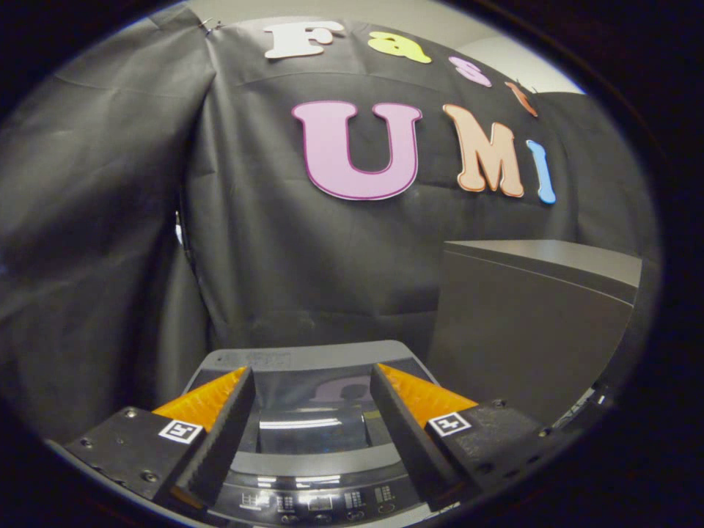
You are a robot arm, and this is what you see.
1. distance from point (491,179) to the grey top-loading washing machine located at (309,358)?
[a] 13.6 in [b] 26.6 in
b
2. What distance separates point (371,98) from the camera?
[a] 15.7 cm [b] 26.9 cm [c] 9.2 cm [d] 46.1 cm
d
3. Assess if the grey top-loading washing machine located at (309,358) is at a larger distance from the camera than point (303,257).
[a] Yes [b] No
b
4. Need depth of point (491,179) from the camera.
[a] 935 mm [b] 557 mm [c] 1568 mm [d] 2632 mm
b
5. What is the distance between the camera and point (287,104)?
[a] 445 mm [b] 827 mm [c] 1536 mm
a
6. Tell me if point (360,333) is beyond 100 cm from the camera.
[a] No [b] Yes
a
